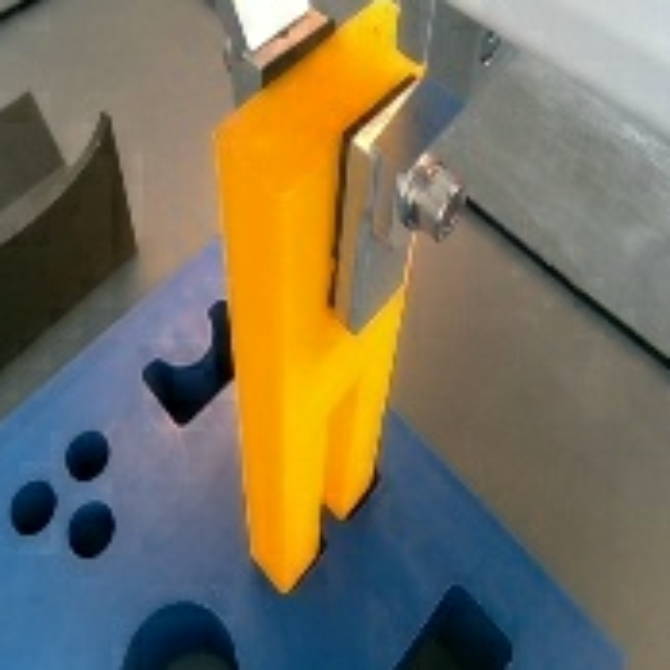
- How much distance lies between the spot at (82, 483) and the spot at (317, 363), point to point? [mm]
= 140
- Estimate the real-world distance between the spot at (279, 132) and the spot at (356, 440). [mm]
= 101
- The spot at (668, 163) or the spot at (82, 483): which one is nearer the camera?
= spot at (82, 483)
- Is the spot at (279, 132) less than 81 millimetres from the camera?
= no
